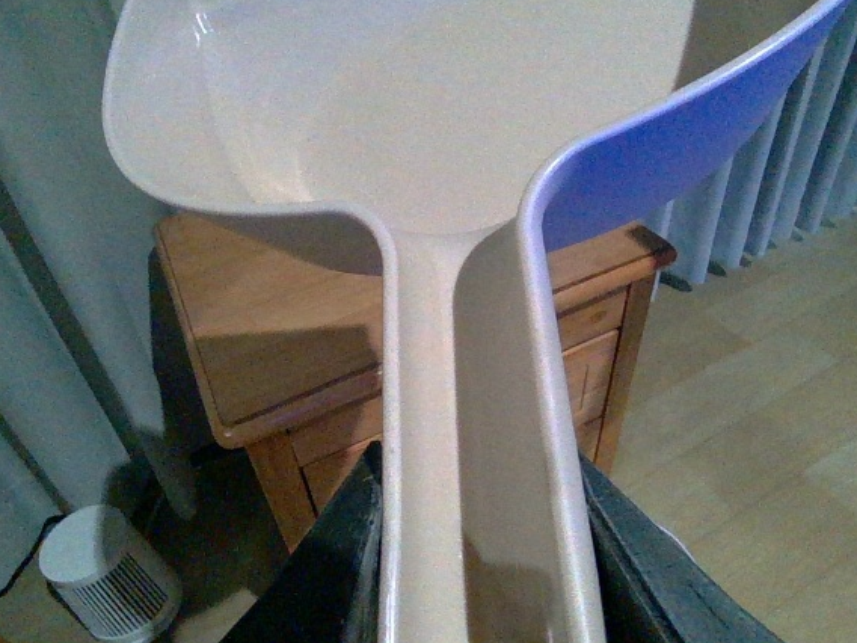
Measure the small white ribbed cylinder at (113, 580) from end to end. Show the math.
Actual span ≈ 20.6 cm
Opposite edges: (61, 520), (159, 633)
Apparent span = sqrt((159 - 61)^2 + (633 - 520)^2) = 150 px
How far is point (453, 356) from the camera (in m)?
0.11
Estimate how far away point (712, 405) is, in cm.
107.9
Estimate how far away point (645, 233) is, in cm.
64.5
